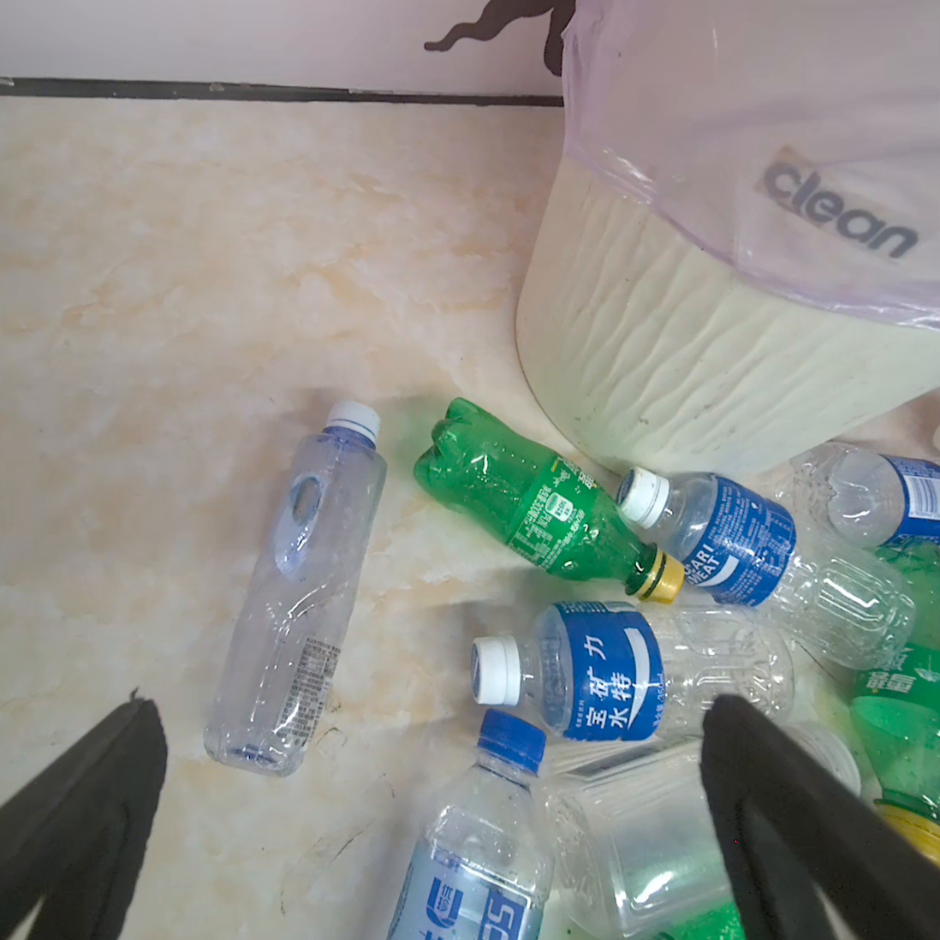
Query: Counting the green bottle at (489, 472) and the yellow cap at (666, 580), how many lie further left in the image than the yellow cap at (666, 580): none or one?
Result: one
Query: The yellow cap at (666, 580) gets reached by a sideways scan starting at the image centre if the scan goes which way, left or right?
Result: right
